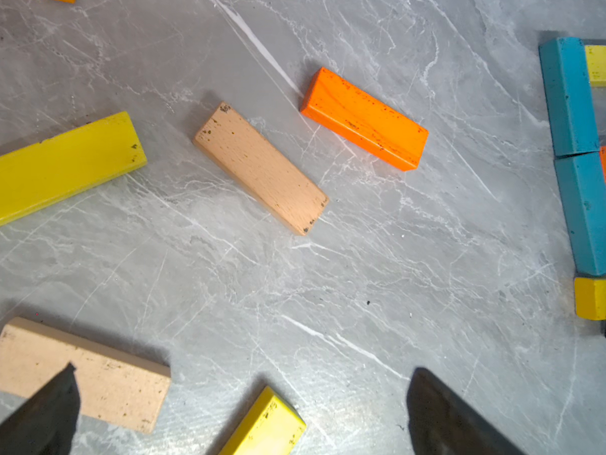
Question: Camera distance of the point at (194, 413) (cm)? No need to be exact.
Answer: It's about 20 cm away.

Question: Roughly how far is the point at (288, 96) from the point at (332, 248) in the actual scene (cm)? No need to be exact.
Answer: Roughly 10 cm in a straight line.

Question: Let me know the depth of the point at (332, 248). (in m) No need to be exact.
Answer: The depth is 0.24 m.

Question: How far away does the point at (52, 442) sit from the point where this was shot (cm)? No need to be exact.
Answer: Looks like 7 cm.

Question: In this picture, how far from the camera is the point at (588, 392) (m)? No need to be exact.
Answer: Roughly 0.33 m from the viewpoint.

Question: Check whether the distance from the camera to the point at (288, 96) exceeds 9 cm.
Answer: Yep

